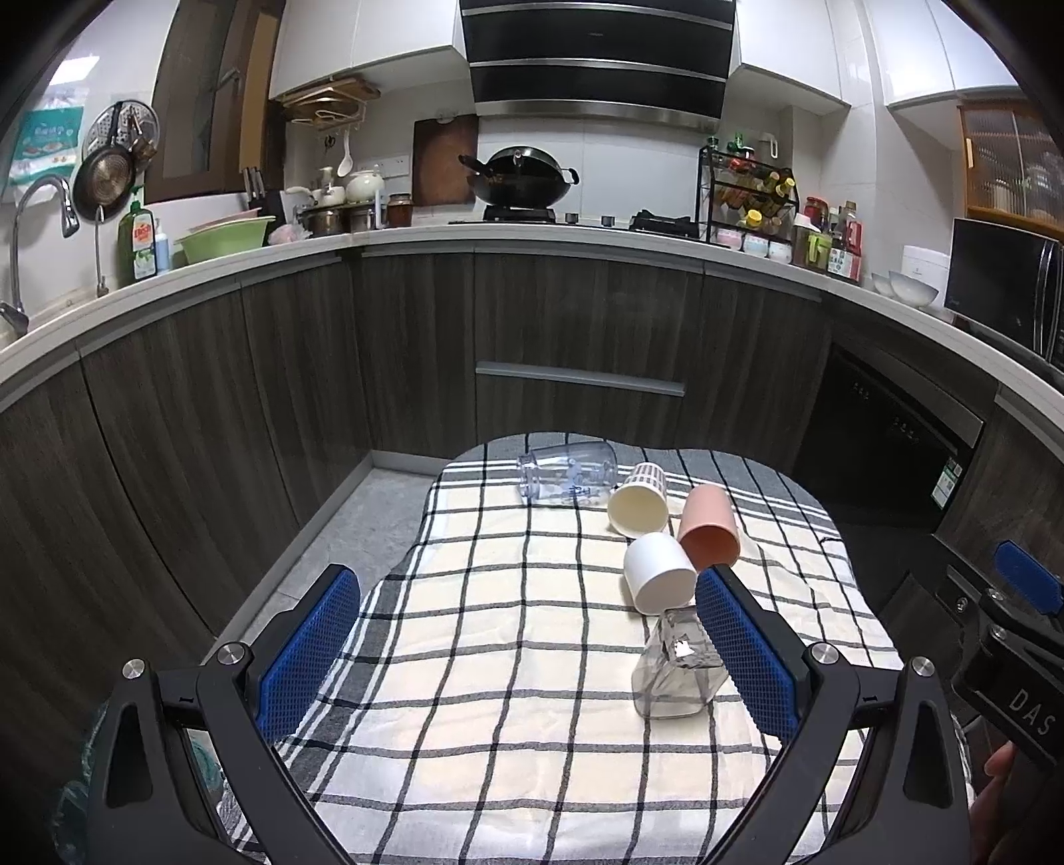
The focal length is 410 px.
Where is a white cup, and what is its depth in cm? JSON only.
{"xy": [637, 509], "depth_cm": 47.2}
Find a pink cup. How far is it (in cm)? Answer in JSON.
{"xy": [707, 535], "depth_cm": 42.9}
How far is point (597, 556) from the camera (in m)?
0.46
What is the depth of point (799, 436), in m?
1.05
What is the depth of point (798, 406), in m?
1.02
